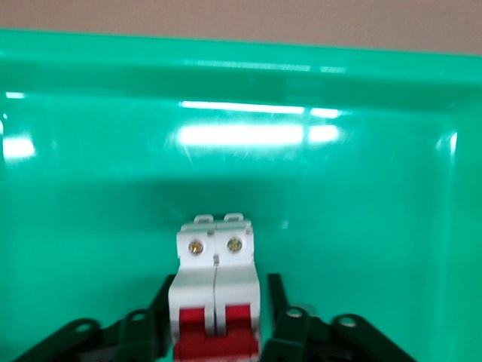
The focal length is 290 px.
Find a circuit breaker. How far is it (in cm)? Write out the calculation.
Location: (216, 291)
Endpoints: (169, 287), (259, 287)
Size in the image = 259 - 169 = 90 px
Real size: about 3.6 cm
Depth = focal length * real size / size in the image = 290 * 3.6 / 90 = 11.6 cm
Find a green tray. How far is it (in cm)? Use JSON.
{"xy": [241, 83], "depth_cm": 16.0}
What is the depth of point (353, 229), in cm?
17.9
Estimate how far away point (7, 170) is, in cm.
17.0
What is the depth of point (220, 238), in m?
0.137
